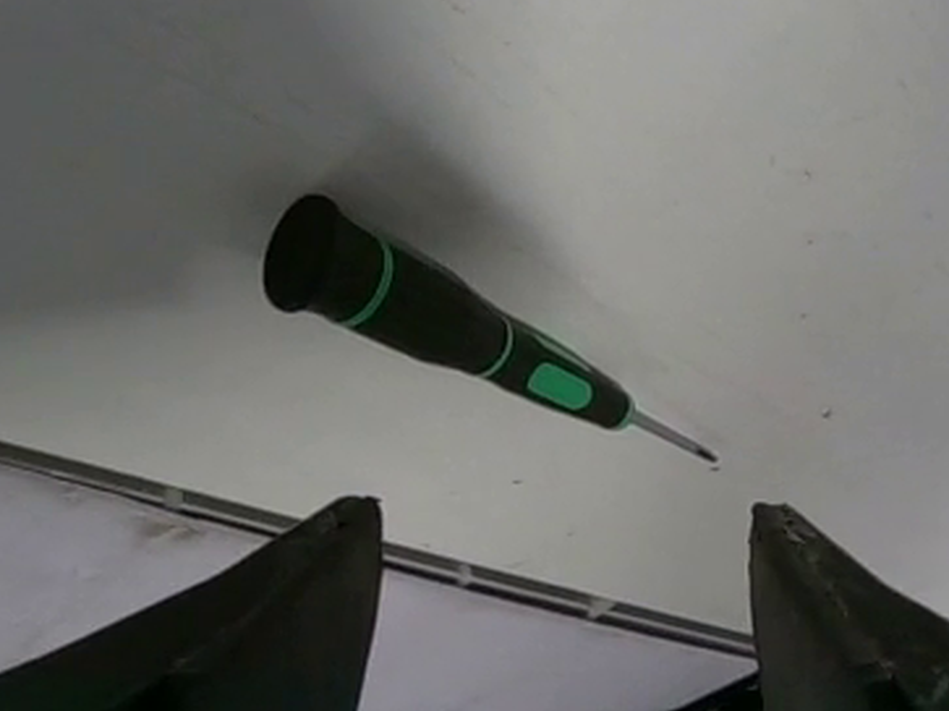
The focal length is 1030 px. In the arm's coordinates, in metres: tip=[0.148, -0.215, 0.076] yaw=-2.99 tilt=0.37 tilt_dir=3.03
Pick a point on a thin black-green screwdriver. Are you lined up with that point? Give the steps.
Thin black-green screwdriver: pixel (330, 265)
Where the gripper would land: (444, 224)
Error right in the image ≈ -0.021 m
Error up in the image ≈ 0.011 m (measured in the arm's xy plane; from this camera angle, the point appears below the landing spot)
Image right, in the arm's axes = (cos(yaw), sin(yaw)) = (cos(-2.99), sin(-2.99)) = (-0.989, -0.151)
Image up, in the arm's axes = (-sin(yaw), cos(yaw)) = (0.151, -0.989)
Move = error right × image right + error up × image up = -0.021 × (-0.989, -0.151) + 0.011 × (0.151, -0.989) = (0.022, -0.008) m
New position = tip + move = (0.148, -0.215) + (0.022, -0.008) = (0.170, -0.223) m
Length of the move = √(0.022² + (-0.008)²) = 0.023 m
Lined up (within 0.02 m)? 0.023 ≥ 0.02, so no
